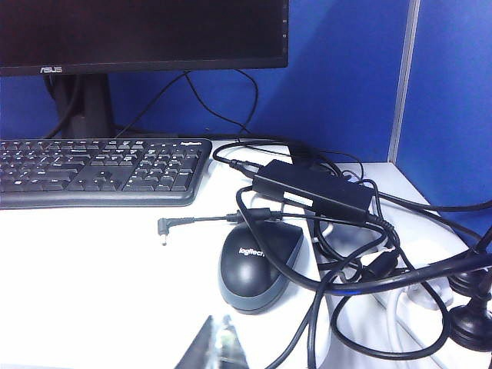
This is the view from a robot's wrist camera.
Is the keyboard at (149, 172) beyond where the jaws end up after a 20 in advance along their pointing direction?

No.

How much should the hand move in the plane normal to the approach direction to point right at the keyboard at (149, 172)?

4.9 in to the left, 5.3 in down.

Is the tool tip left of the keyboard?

No.

